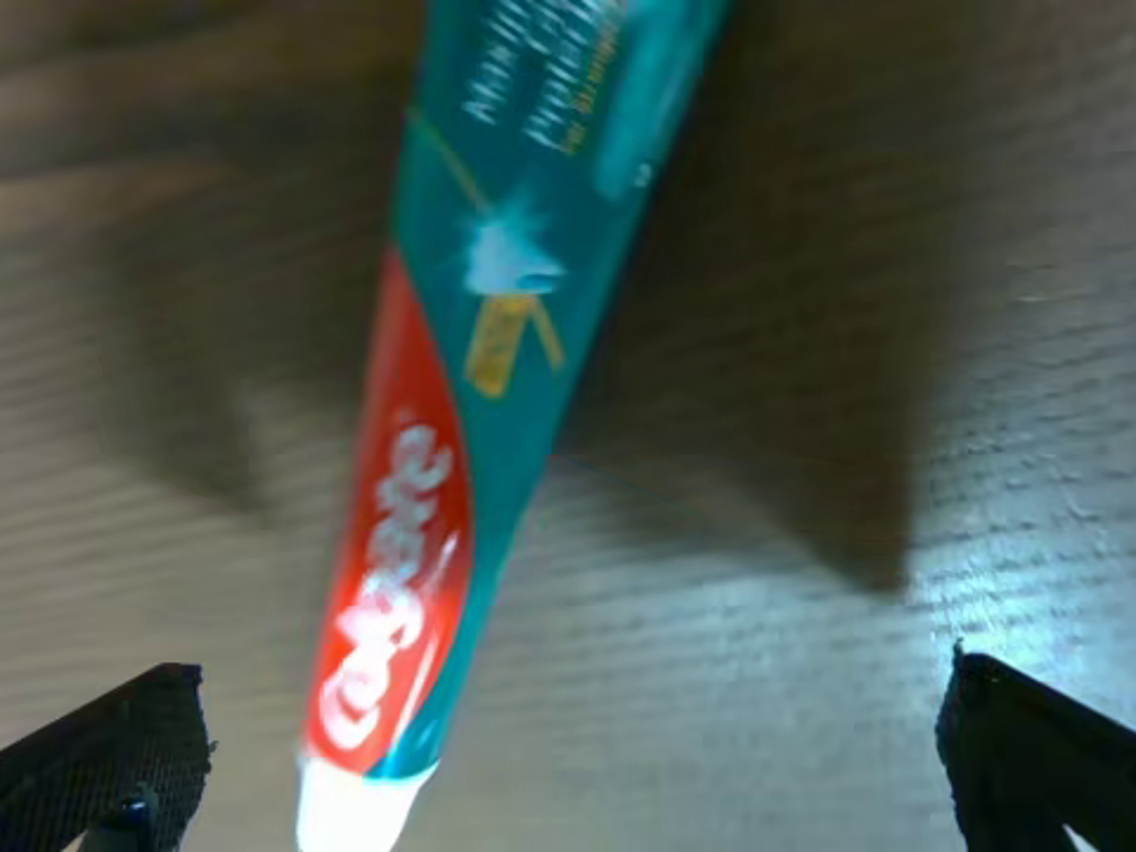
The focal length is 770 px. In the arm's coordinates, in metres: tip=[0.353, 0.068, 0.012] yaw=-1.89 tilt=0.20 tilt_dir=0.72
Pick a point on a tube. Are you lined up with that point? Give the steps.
Tube: pixel (559, 79)
Spot straight below the gripper: (579, 588)
Error right in the picture ≈ 0.000 m
Error up in the picture ≈ 0.071 m
Picture right, in the arm's axes = (cos(yaw), sin(yaw)) = (cos(-1.89), sin(-1.89)) = (-0.314, -0.949)
Picture up, in the arm's axes = (-sin(yaw), cos(yaw)) = (0.949, -0.314)
Move = error right × picture right + error up × picture up = 0.000 × (-0.314, -0.949) + 0.071 × (0.949, -0.314) = (0.067, -0.022) m
Goal = tip + move = (0.353, 0.068) + (0.067, -0.022) = (0.420, 0.046) m
Distance to move = √(0.067² + (-0.022)²) = 0.071 m
Lined up (within 0.02 m)? 0.071 ≥ 0.02, so no
